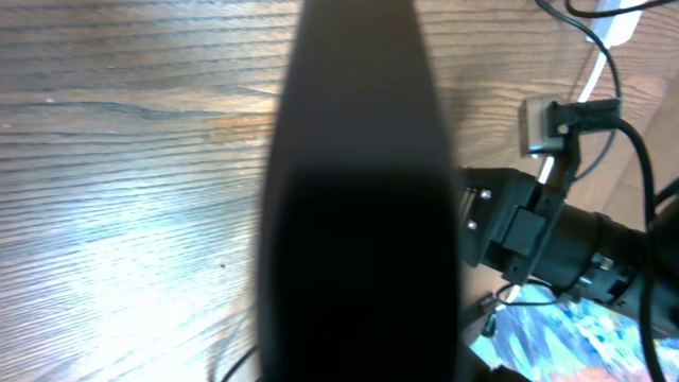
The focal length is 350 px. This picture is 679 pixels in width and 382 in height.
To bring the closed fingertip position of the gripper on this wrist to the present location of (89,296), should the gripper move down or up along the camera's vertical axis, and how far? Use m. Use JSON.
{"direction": "down", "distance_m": 0.028}

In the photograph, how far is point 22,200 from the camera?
0.162 m

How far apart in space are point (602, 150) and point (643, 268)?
1.581 feet

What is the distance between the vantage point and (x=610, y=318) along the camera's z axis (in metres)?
0.879

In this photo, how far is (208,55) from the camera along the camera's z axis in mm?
179

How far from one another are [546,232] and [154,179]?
0.763 ft

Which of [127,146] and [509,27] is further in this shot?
[509,27]

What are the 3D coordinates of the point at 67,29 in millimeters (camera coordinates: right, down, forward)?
(-115, -68, 144)

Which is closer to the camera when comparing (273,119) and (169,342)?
(273,119)

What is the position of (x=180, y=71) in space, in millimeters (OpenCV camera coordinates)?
(-81, -61, 175)

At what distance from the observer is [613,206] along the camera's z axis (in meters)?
0.763

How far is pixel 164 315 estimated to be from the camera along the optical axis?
0.780 feet

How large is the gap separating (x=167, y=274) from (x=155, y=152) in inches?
3.37

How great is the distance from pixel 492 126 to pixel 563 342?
837 mm

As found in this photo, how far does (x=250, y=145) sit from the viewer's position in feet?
0.709

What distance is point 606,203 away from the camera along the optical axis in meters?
0.771

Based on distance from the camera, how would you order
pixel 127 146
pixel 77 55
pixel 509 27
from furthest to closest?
pixel 509 27, pixel 127 146, pixel 77 55

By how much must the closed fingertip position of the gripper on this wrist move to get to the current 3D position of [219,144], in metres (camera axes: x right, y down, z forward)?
(-0.071, -0.062, 0.109)

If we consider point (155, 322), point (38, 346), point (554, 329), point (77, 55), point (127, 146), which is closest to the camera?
point (77, 55)

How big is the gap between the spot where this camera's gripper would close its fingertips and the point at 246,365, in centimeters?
26.4

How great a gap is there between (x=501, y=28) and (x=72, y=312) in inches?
14.94

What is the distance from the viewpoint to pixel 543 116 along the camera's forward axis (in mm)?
237

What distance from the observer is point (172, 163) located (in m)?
0.194

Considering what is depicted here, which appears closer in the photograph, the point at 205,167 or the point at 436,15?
the point at 205,167

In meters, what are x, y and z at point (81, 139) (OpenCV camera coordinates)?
(-0.124, -0.025, 0.164)

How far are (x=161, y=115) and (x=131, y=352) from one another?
0.557 ft

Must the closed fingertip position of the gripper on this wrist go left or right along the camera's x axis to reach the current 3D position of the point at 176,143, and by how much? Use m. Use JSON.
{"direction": "left", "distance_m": 0.090}
